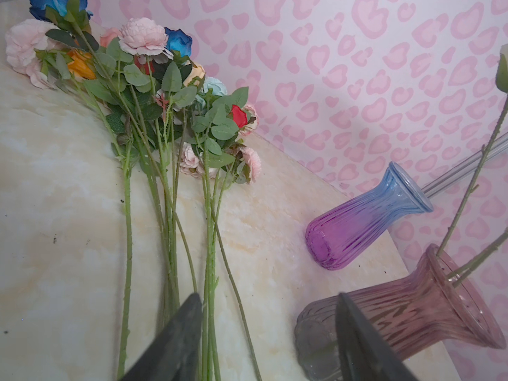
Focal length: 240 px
<question>Quick question: the pink peony near 145,37 or the pink-grey vase near 420,311, which is farther from the gripper's fingertips?</question>
<answer>pink peony</answer>
<question>Which way does the pink-grey vase near 420,311 need to move relative to the camera to reach the pink rose near 251,157, farther or closer?</question>
<answer>farther</answer>
<question>which way does the pink rose near 251,157 need to move to get to the pink-grey vase near 420,311? left or right?</question>
<answer>right</answer>
<question>In the image, to move the pink peony near 145,37 to the pink rose near 251,157, is the direction down or up?</question>
<answer>down</answer>
